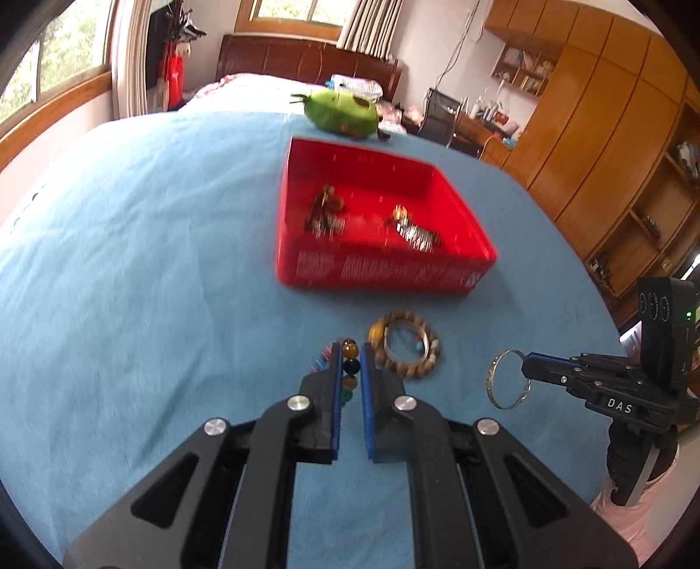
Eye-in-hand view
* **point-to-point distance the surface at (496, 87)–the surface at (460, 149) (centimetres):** 132.3
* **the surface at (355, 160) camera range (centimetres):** 40.1
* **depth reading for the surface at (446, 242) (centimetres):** 39.5
